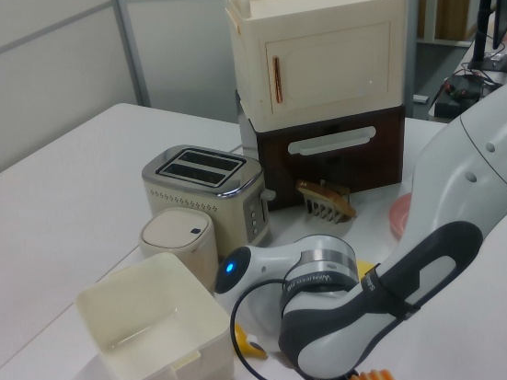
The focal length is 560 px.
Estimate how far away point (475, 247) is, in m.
0.558
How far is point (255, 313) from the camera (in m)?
0.689
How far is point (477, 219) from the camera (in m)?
0.556
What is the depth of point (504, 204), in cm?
56.0
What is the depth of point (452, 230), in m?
0.547
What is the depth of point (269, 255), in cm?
69.1
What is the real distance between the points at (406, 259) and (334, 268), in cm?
11.9
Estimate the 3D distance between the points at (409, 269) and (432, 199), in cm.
7.4
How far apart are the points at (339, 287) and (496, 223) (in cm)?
18.4
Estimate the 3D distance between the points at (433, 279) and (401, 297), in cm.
3.8
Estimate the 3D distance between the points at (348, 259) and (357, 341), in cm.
11.4
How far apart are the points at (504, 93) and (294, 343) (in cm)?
33.8
